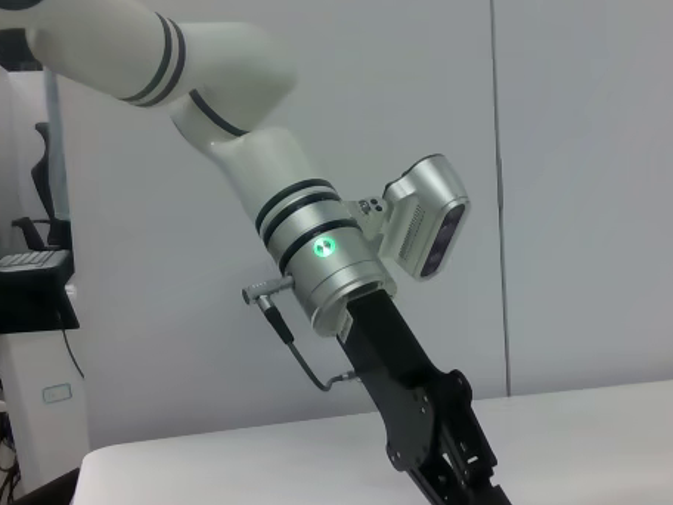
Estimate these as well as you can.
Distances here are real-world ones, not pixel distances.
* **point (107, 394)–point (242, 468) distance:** 183 mm
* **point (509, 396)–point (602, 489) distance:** 270 mm
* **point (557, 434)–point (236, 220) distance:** 338 mm
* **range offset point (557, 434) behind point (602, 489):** 123 mm
